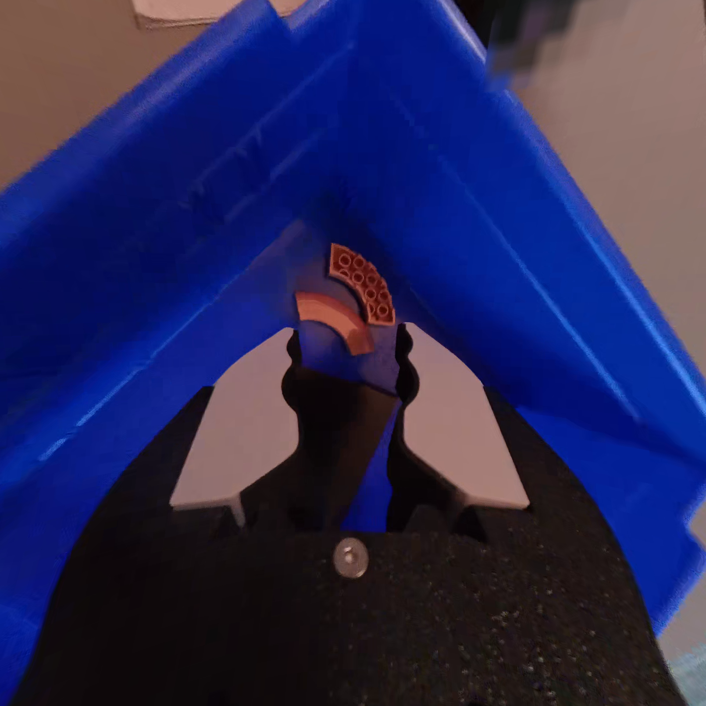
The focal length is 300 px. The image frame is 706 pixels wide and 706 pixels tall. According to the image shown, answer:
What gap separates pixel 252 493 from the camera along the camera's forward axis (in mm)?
63

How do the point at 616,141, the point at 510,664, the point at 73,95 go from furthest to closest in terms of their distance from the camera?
the point at 616,141 > the point at 73,95 > the point at 510,664

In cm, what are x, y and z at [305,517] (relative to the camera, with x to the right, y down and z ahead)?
(-2.7, 9.5, 17.2)

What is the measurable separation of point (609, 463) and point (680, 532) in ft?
0.112

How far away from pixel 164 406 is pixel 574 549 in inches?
6.72

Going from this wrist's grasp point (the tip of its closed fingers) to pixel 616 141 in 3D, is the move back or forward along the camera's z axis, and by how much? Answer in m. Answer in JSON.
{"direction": "forward", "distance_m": 0.062}

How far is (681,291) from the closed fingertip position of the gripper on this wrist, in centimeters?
26.5

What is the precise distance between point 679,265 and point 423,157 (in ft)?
0.818

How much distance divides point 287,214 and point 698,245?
30.3cm

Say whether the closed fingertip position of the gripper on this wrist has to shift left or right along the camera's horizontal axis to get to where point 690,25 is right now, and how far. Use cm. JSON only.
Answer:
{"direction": "right", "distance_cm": 24.0}

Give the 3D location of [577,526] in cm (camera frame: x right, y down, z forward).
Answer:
(4.3, 3.3, 5.7)

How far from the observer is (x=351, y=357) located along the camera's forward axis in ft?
0.573

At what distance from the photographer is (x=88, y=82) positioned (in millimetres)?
150

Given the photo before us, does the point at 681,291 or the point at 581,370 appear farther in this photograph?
the point at 681,291

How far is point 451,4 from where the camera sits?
0.230 ft

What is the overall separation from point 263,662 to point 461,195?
126mm

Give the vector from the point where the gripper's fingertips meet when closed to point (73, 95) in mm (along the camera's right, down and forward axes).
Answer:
(-139, -119, 6)

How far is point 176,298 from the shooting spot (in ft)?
0.421

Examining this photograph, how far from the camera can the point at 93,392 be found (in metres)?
0.134

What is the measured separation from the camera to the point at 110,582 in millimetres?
49

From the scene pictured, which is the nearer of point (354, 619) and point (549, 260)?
point (354, 619)

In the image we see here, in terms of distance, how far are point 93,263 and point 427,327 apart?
0.156 metres

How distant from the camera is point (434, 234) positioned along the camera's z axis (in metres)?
0.129

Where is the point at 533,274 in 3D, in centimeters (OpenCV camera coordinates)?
(6.6, -2.9, 10.8)

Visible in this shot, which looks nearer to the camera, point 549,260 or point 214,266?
point 549,260

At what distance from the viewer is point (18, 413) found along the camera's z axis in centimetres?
10.4

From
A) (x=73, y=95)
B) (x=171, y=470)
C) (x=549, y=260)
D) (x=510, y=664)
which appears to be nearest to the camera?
(x=510, y=664)
